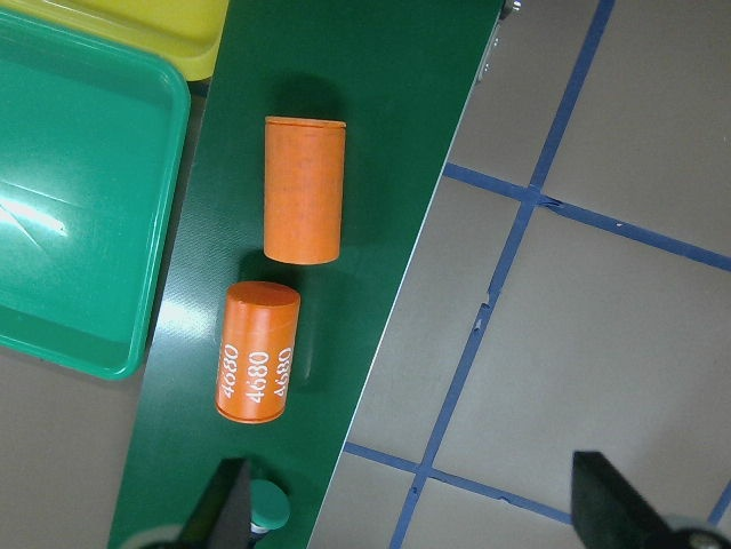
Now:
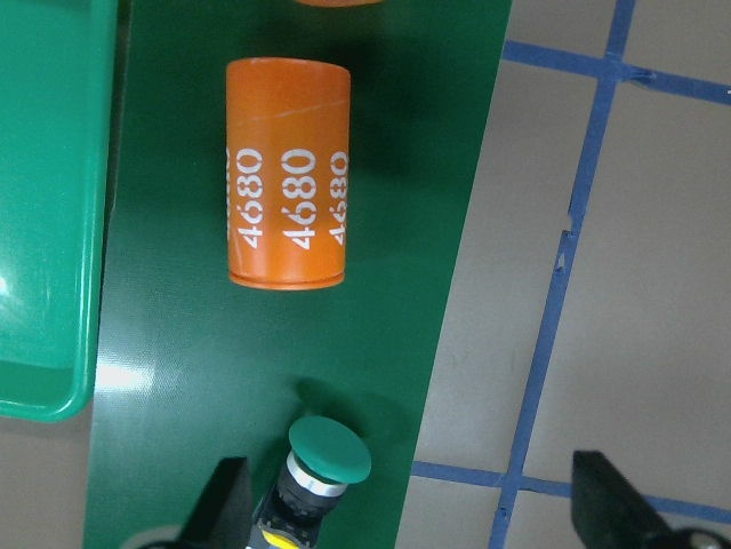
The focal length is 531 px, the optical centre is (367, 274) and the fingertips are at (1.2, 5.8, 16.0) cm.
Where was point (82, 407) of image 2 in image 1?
[133, 374]
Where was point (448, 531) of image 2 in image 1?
[374, 497]
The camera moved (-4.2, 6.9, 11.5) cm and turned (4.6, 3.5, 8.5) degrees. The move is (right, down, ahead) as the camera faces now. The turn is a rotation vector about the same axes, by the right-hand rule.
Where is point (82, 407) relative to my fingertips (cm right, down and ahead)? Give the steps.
Same point in image 1: (133, 374)
Lens distortion: small
Corrected for the turn = (133, 374) rotated by (-4.6, -3.5, -8.5) degrees = (109, 460)
Shift in y = 460 - 407 = 53 px
Pixels from centre = 460 - 274 = 186 px
Depth = (focal length × move down - pixels from centre × move ahead) / shift = (531 × 6.9 - 186 × 11.5) / 53 = (3663.9 - 2139) / 53 = 1524.9 / 53 = 28.8 cm
Right of the camera = (x - centre x) × depth / focal length = (82 - 367) × 28.8 / 531 = -15.5 cm
Down from the camera = (y - centre y) × depth / focal length = (407 - 274) × 28.8 / 531 = 7.2 cm
From the fingertips = (right, down, depth) - fingertips = (-15.5, 7.2, 28.8) - (1.2, 5.8, 16.0) = (-16.7, 1.4, 12.8) cm
Between the fingers? no
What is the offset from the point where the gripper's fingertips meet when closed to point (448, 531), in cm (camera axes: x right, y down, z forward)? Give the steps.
Same point in image 1: (374, 497)
Lens distortion: small
Corrected for the turn = (374, 497) rotated by (-4.6, -3.5, -8.5) degrees = (379, 547)
Shift in x = 379 - 448 = -69 px
Pixels from centre = 379 - 367 = 12 px
Depth = (focal length × move right - pixels from centre × move ahead) / shift = (531 × (-4.2) - 12 × 11.5) / (-69) = (-2230.2 - 138) / (-69) = -2368.2 / (-69) = 34.3 cm
Right of the camera = (x - centre x) × depth / focal length = (448 - 367) × 34.3 / 531 = 5.2 cm
Down from the camera = (y - centre y) × depth / focal length = (531 - 274) × 34.3 / 531 = 16.6 cm
From the fingertips = (right, down, depth) - fingertips = (5.2, 16.6, 34.3) - (1.2, 5.8, 16.0) = (4.0, 10.8, 18.3) cm
Between the fingers? no
